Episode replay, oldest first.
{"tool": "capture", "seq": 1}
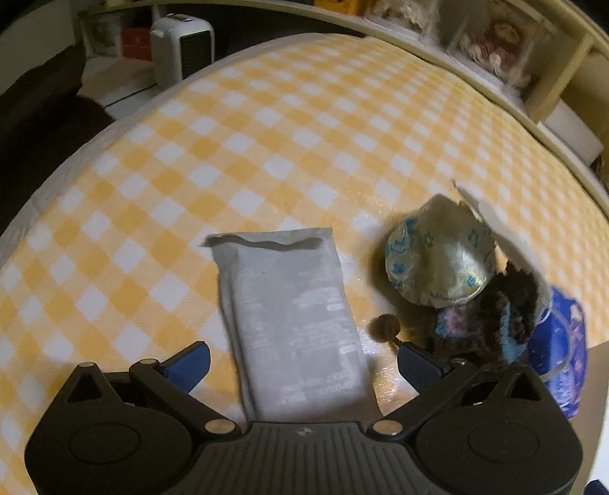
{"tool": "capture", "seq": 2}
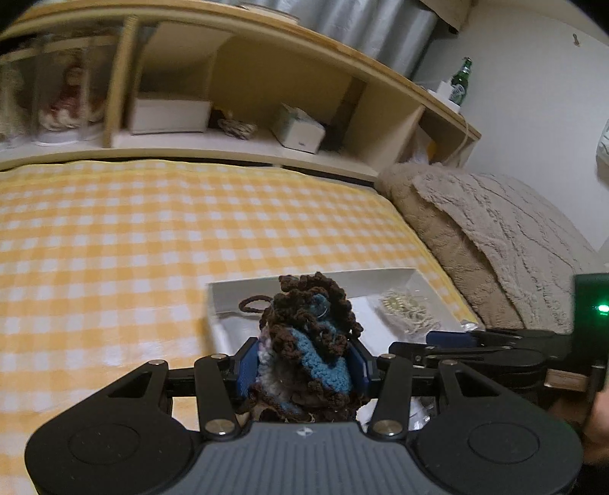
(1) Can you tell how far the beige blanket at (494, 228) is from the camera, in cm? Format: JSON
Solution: {"answer_cm": 48.5}
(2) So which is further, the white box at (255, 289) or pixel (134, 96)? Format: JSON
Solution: {"answer": "pixel (134, 96)"}
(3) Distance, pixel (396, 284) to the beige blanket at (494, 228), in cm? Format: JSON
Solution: {"answer_cm": 28.8}
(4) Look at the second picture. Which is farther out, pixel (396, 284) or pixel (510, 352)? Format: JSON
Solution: {"answer": "pixel (396, 284)"}
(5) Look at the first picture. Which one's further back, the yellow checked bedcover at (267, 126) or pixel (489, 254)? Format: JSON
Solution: {"answer": "yellow checked bedcover at (267, 126)"}
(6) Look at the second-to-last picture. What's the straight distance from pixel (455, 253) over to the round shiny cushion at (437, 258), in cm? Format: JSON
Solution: {"answer_cm": 1.2}
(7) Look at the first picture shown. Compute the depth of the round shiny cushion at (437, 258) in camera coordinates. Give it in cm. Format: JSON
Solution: {"answer_cm": 15.1}
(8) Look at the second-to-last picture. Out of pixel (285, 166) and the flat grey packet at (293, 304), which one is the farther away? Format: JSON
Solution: {"answer": "pixel (285, 166)"}
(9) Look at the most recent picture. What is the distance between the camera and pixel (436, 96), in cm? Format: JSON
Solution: {"answer_cm": 65.3}
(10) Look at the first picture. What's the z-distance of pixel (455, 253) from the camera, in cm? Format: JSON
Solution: {"answer_cm": 14.4}
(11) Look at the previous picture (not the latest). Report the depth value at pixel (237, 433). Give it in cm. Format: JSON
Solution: {"answer_cm": 6.0}
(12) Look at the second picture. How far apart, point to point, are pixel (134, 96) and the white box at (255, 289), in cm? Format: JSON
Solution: {"answer_cm": 48.9}
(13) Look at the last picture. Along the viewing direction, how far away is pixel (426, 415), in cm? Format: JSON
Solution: {"answer_cm": 26.9}
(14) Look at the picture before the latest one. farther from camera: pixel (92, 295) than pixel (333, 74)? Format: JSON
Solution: {"answer": false}
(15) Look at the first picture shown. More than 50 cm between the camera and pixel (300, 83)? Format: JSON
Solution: {"answer": false}
